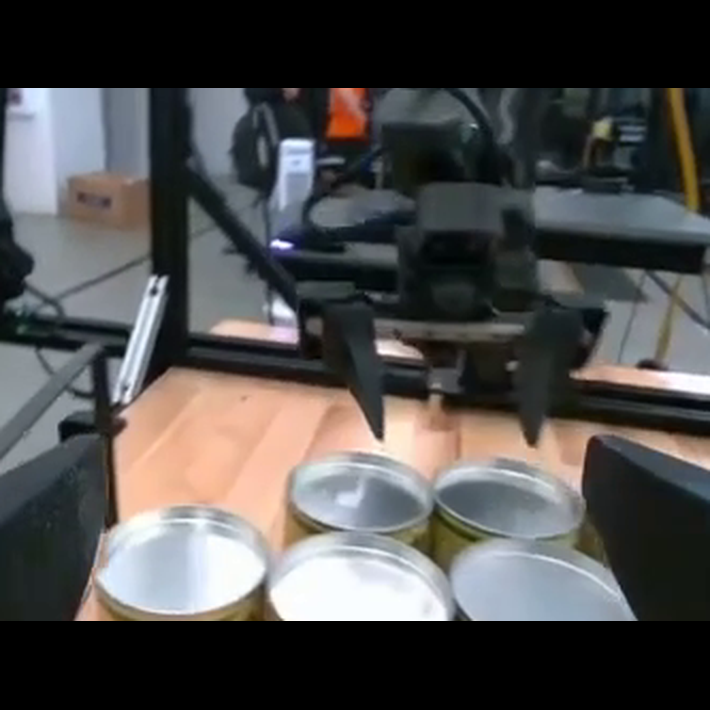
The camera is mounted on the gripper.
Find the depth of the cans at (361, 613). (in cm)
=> 24.8
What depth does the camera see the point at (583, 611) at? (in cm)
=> 26.4
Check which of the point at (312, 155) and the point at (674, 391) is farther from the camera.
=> point at (312, 155)
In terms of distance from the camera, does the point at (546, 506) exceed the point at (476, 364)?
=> No
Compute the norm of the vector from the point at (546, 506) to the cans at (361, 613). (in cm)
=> 11.7
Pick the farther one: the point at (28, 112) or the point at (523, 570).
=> point at (28, 112)
